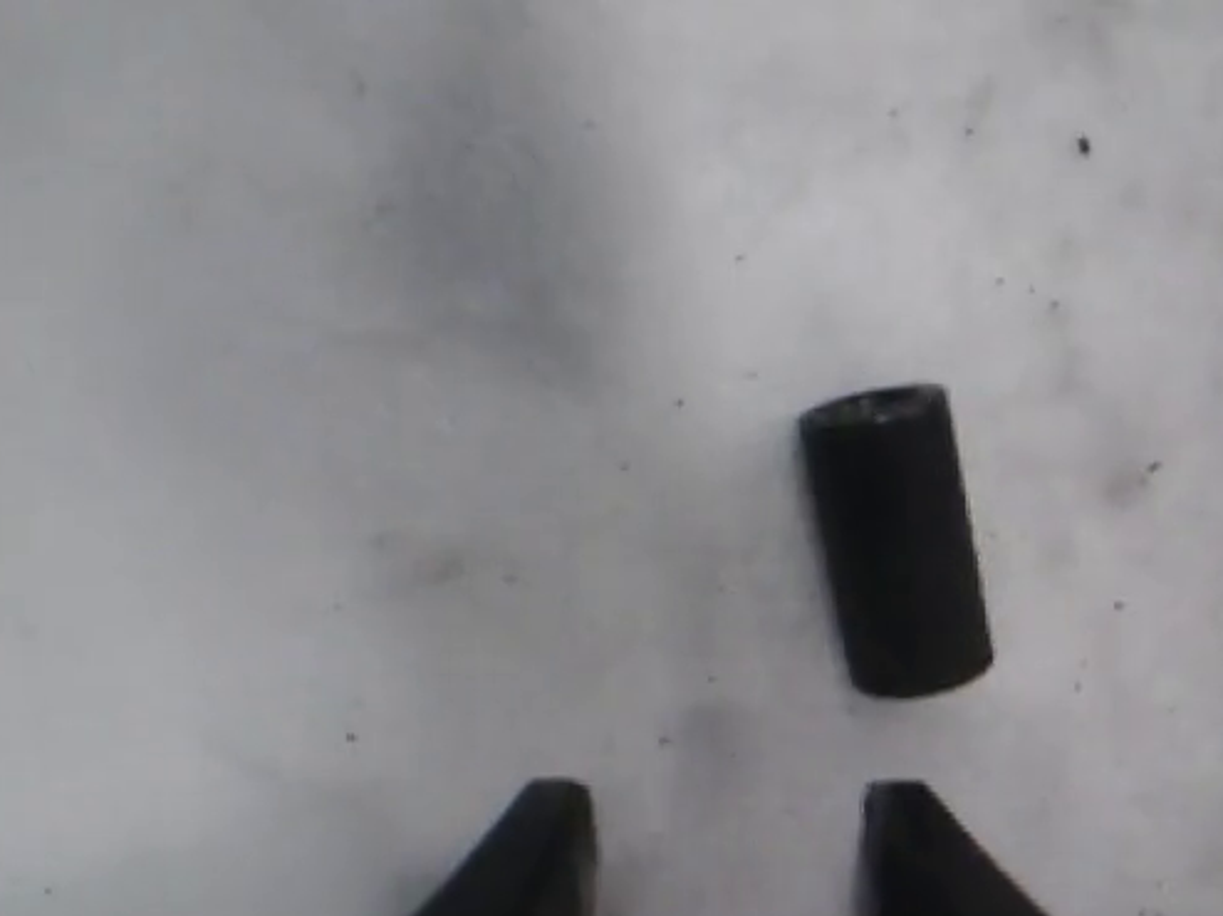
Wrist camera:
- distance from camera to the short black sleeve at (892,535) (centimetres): 13.9
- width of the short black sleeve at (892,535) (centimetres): 1.8
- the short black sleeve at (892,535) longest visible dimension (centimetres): 3.7
